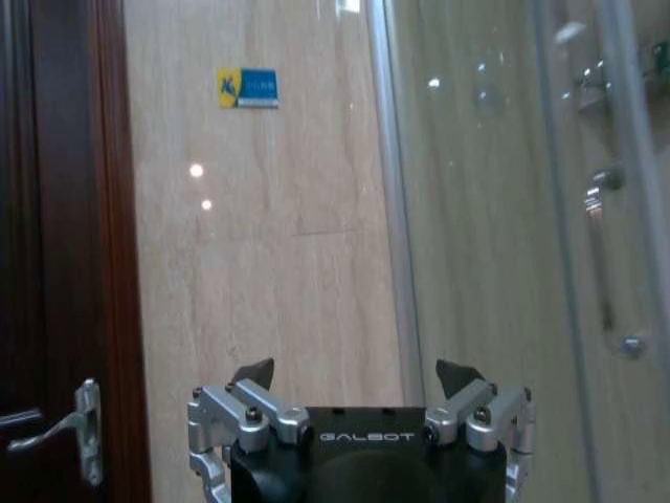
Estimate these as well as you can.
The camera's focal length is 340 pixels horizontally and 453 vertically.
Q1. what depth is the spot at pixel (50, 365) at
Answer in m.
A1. around 0.622 m

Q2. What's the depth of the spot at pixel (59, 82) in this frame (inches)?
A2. around 26.1 in

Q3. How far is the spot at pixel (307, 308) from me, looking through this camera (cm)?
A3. around 68.1 cm

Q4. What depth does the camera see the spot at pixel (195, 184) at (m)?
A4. around 0.639 m

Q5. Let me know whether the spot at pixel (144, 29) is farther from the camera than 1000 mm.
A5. nope

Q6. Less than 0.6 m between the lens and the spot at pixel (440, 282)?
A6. nope

